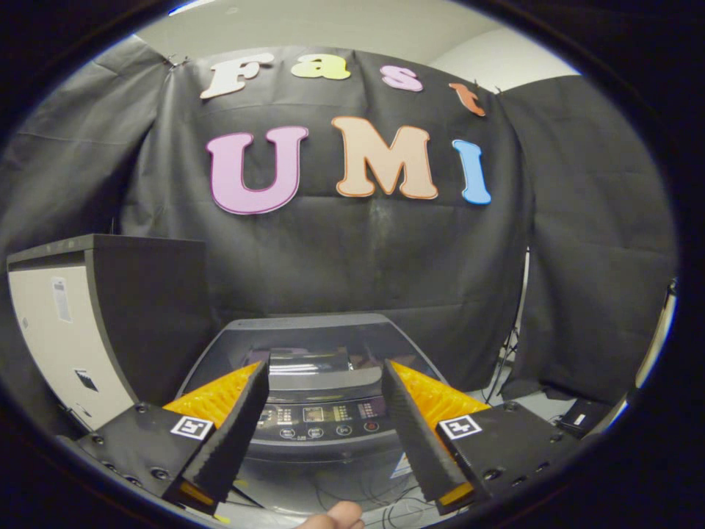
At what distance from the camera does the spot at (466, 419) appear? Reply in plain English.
I'd estimate 6.7 cm.
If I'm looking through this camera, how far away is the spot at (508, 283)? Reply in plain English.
Depth: 64.9 cm.
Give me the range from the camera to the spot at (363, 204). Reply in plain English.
Roughly 53.0 cm from the viewpoint.
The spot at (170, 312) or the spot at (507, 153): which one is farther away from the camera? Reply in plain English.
The spot at (507, 153), I'd say.
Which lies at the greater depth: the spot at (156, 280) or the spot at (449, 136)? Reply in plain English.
The spot at (449, 136) is further away.
